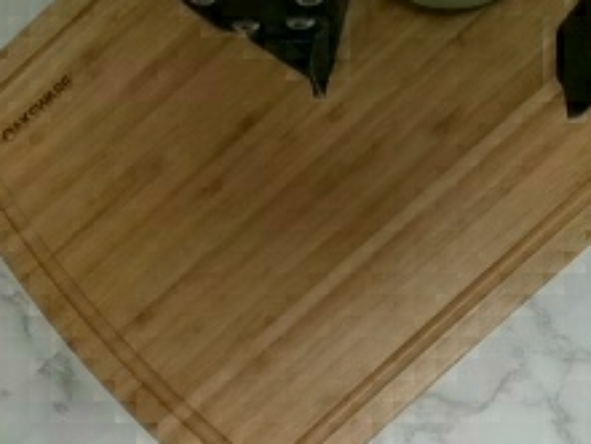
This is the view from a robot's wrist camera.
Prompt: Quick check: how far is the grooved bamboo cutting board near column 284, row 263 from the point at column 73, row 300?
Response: 115 mm

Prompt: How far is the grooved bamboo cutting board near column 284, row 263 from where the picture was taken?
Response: 431 mm

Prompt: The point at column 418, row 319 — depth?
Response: 423 mm

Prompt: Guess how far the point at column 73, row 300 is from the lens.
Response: 438 mm

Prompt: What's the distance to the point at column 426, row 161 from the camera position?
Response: 431 mm

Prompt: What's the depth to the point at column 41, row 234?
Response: 443 mm

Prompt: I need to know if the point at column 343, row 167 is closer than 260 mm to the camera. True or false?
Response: False

